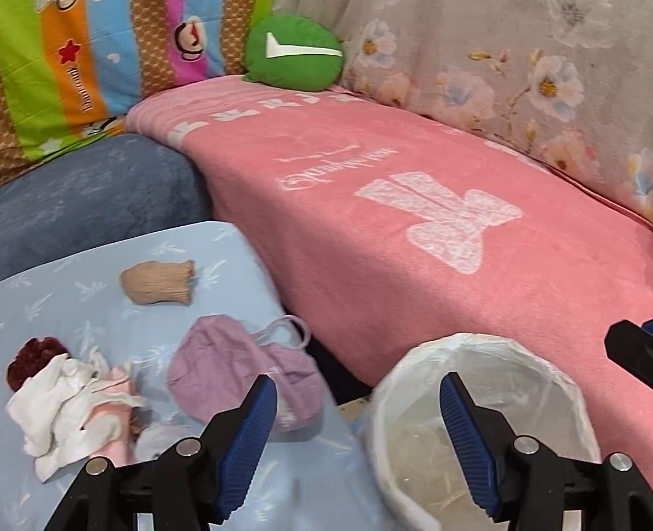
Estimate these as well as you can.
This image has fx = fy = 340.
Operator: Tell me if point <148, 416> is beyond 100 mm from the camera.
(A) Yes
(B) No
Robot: (A)
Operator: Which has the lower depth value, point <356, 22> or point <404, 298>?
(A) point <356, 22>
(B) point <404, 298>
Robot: (B)
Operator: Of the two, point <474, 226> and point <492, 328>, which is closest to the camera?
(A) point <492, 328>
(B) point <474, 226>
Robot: (A)
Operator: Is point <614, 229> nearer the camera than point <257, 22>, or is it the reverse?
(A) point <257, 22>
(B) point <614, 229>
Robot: (B)
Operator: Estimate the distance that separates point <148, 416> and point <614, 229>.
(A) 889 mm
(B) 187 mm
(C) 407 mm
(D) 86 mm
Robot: (A)
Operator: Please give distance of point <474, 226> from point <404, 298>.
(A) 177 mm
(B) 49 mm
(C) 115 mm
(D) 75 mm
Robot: (A)
